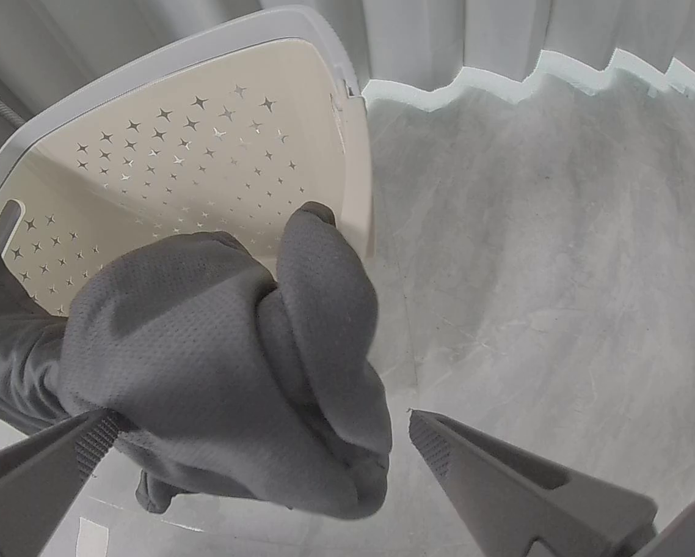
[request] distance from camera to the spot at x=53, y=79?
[reply] 398 millimetres.
[request] Which is closer to where the photo was taken from, the spot at x=149, y=164 or the spot at x=454, y=393?
[reply] The spot at x=149, y=164.
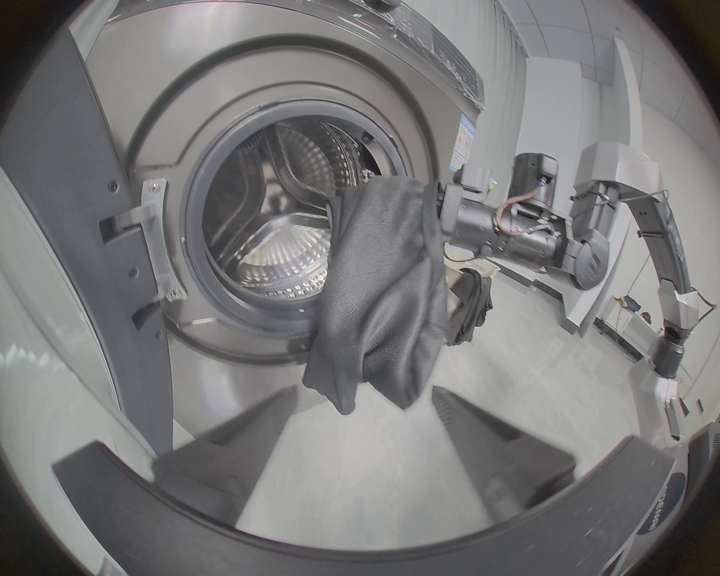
[request] distance from camera to the spot at x=376, y=398?
[reply] 551 millimetres.
[request] Which is closer to where the photo was taken from, the spot at x=315, y=201 or the spot at x=195, y=380?
[reply] The spot at x=195, y=380.
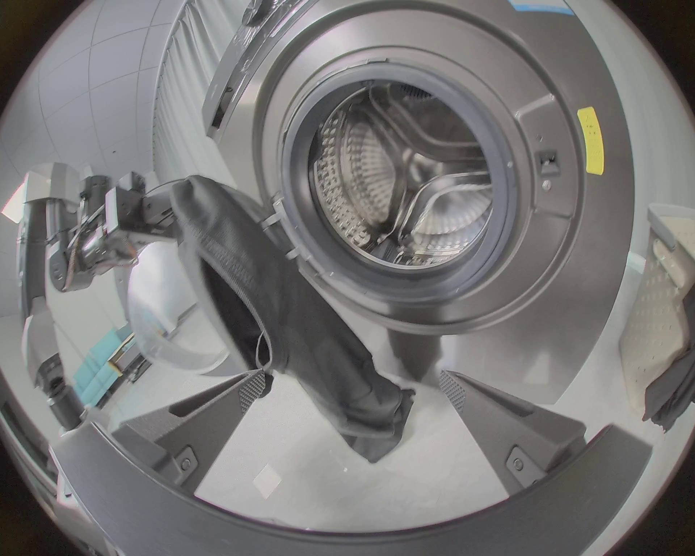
[request] distance from camera to the spot at x=454, y=118?
[reply] 303 millimetres.
[request] Which is closer to where the photo was taken from, the spot at x=295, y=192 or the spot at x=338, y=264?
[reply] The spot at x=295, y=192.
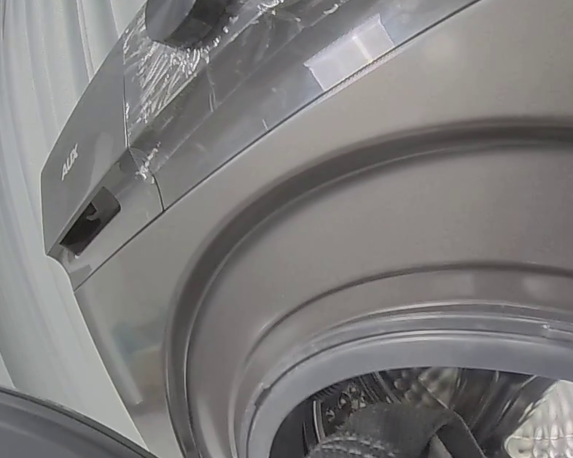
[request] distance from camera to the spot at x=122, y=84?
[reply] 225 millimetres.
[request] Which is closer to where the photo was taken from, the spot at x=447, y=57 or the spot at x=257, y=423?
[reply] The spot at x=447, y=57.
